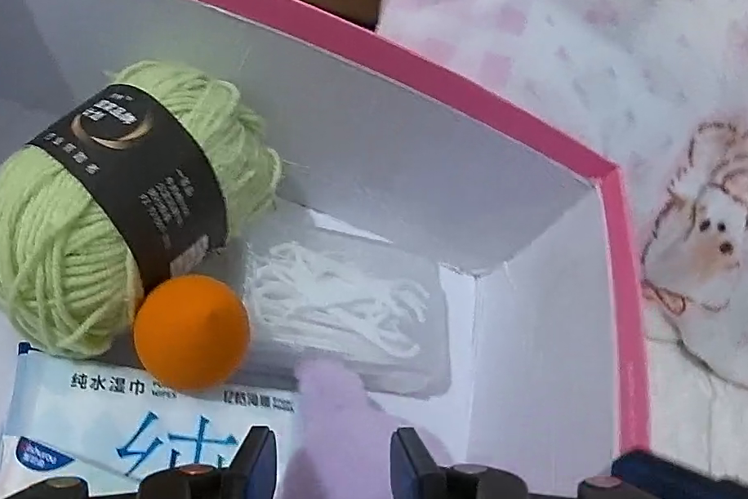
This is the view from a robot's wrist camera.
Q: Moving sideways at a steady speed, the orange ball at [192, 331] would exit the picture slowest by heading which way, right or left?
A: right
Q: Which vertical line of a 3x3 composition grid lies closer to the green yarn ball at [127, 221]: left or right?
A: left
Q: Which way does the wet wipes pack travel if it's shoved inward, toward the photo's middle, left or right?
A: right
